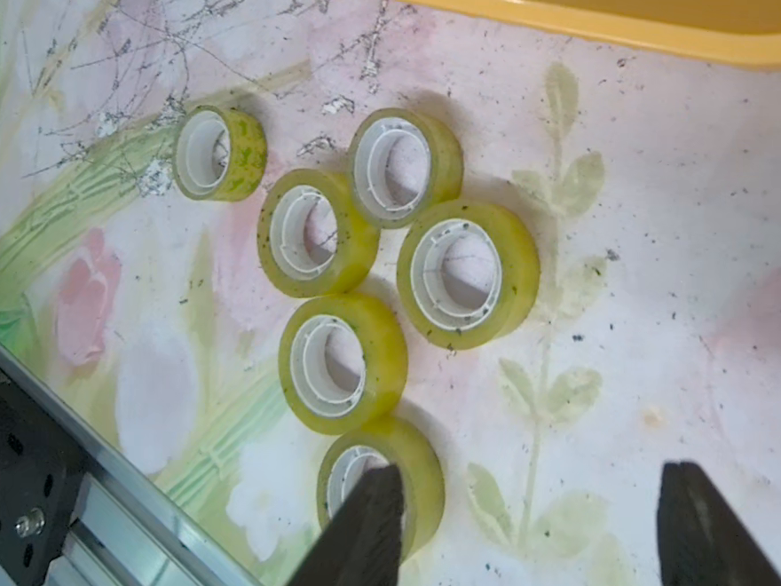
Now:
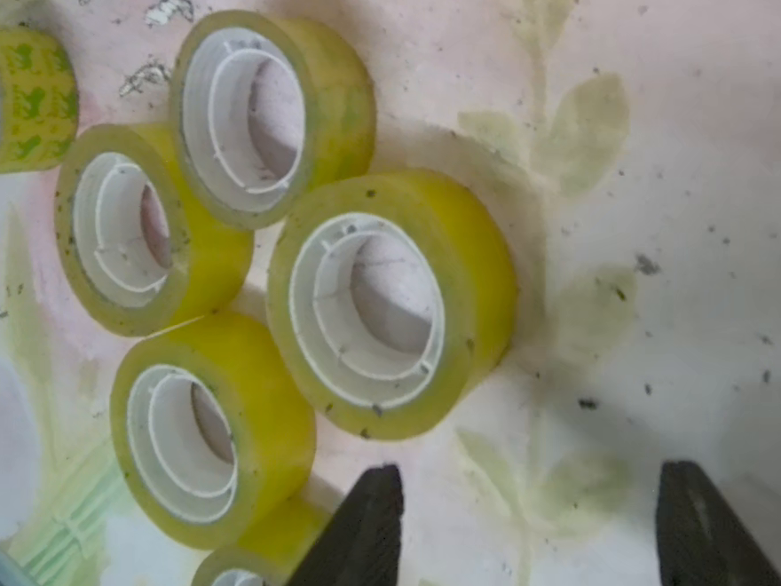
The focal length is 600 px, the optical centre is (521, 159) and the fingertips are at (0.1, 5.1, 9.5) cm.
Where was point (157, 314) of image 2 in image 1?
[321, 284]
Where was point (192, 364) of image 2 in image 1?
[341, 313]
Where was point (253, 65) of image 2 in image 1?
[393, 139]
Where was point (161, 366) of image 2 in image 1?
[320, 315]
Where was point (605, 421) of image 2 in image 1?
[587, 347]
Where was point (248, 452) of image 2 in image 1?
[373, 368]
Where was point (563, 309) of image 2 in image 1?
[565, 282]
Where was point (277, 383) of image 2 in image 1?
[390, 329]
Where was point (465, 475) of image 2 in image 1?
[502, 388]
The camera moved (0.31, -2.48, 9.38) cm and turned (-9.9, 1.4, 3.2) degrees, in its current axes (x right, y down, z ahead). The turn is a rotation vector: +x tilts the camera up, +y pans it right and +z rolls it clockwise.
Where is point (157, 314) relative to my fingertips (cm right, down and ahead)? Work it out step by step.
Same point in image 1: (321, 284)
Lens distortion: small
Corrected for the turn = (321, 284) rotated by (9.9, -1.4, -3.2) degrees = (314, 190)
Parallax in x = 314 − 157 = 157 px
Pixels from centre = 314 − 521 = -207 px
Depth = (focal length × move right − pixels from centre × move ahead) ÷ parallax = (600 × 0.31 − (-207) × 9.38) ÷ 157 = (186 − (-1941.66)) ÷ 157 = 2127.66 ÷ 157 = 13.6 cm
Right of the camera ≈ -8.3 cm
Down from the camera ≈ 3.3 cm
From the fingertips = (right, down, depth) − fingertips = (-8.3, 3.3, 13.6) − (0.1, 5.1, 9.5) = (-8.4, -1.8, 4.1) cm
Between the fingers? no
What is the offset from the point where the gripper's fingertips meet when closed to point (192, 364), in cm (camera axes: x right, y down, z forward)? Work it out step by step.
Same point in image 1: (341, 313)
Lens distortion: small
Corrected for the turn = (341, 313) rotated by (9.9, -1.4, -3.2) degrees = (336, 217)
Parallax in y = 217 − 364 = -147 px
Pixels from centre = 217 − 159 = 58 px
Depth = (focal length × move down − pixels from centre × move ahead) ÷ parallax = (600 × (-2.48) − 58 × 9.38) ÷ (-147) = (-1488 − 544.04) ÷ (-147) = -2032.04 ÷ (-147) = 13.8 cm
Right of the camera ≈ -7.6 cm
Down from the camera ≈ 4.4 cm
From the fingertips = (right, down, depth) − fingertips = (-7.6, 4.4, 13.8) − (0.1, 5.1, 9.5) = (-7.7, -0.7, 4.3) cm
Between the fingers? no
